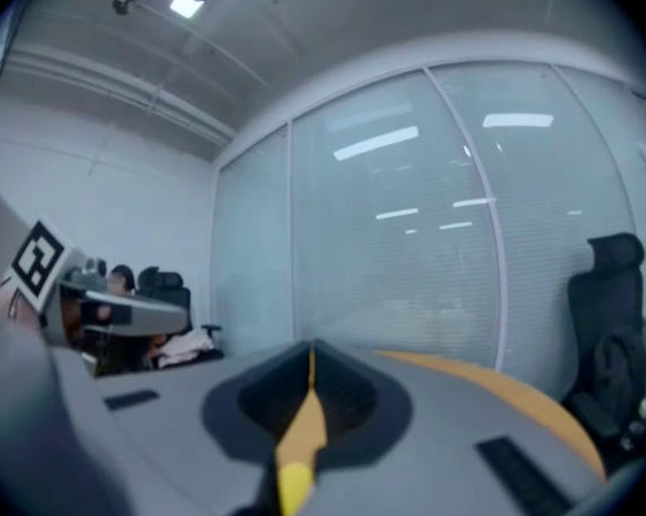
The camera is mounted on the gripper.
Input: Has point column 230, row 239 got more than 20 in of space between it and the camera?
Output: yes
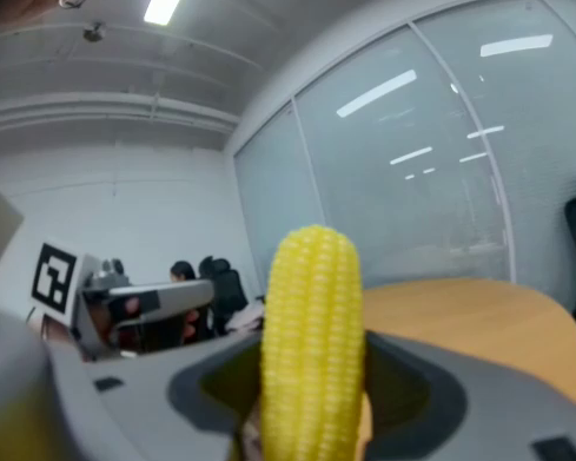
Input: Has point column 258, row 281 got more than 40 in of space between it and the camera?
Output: yes
